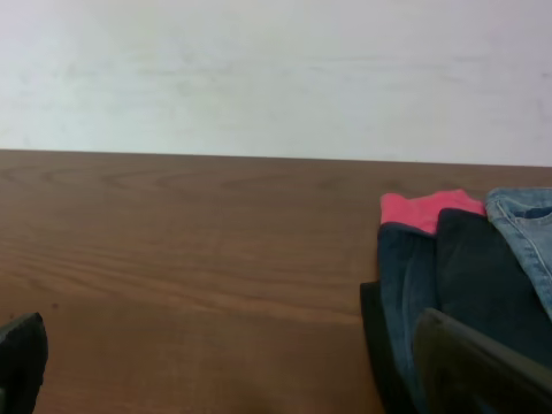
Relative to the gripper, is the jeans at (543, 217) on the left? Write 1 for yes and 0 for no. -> 0
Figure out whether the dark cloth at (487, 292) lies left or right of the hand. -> right
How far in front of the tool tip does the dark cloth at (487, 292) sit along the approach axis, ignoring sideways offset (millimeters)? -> 154 millimeters
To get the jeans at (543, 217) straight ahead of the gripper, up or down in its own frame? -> down
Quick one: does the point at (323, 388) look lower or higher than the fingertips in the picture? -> lower
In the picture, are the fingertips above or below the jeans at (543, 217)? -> below
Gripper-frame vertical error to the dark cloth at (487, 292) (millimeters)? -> 103 millimeters down
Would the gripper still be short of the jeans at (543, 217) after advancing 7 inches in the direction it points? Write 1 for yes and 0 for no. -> 1
